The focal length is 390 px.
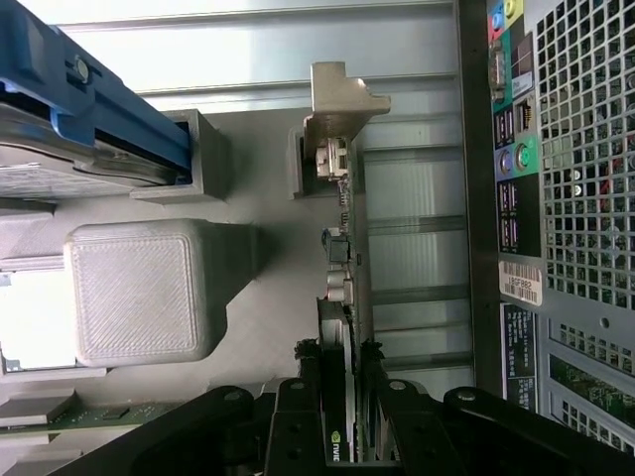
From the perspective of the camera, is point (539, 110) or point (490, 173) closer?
point (539, 110)

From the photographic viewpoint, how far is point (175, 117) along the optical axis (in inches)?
6.83

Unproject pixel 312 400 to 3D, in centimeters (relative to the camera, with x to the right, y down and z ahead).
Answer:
(-0.1, 4.0, 9.9)

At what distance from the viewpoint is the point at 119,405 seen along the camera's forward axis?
8.55 inches

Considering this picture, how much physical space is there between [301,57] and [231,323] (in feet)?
0.506

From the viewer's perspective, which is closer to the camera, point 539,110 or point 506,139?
point 539,110

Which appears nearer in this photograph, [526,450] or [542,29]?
[526,450]

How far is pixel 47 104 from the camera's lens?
81 millimetres

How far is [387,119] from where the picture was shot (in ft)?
0.718

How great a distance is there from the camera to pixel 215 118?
0.704 feet

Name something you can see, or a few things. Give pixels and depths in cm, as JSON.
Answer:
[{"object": "gpu", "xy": [342, 298], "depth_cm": 14.7}]

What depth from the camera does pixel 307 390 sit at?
10.6cm

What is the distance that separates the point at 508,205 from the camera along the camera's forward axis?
0.194 m

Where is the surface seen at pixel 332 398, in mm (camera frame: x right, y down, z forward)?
(6, 55, 137)

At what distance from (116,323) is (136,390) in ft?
0.556

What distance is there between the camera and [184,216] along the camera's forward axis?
216 mm

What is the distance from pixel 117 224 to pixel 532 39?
181mm

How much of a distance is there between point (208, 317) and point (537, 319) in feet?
0.638
